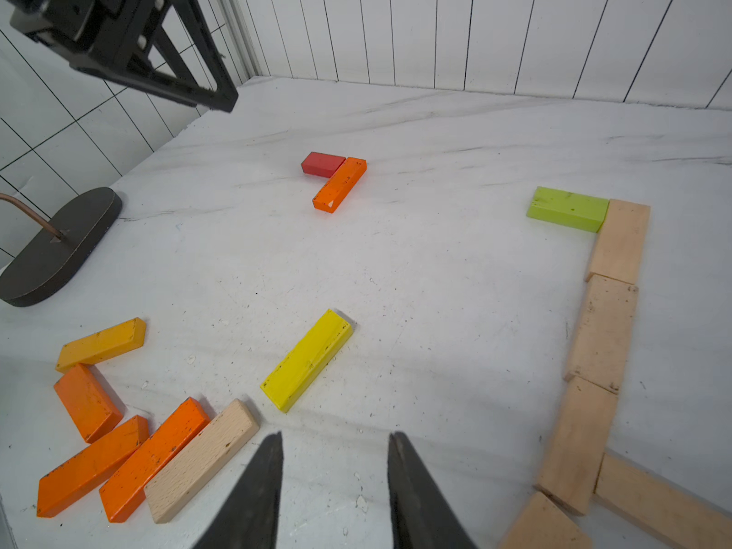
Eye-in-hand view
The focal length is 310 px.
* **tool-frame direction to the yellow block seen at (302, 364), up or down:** down
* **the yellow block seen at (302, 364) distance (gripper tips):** 0.17m
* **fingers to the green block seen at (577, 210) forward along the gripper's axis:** 0.22m
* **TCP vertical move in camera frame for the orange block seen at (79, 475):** down
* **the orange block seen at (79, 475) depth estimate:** 0.25m
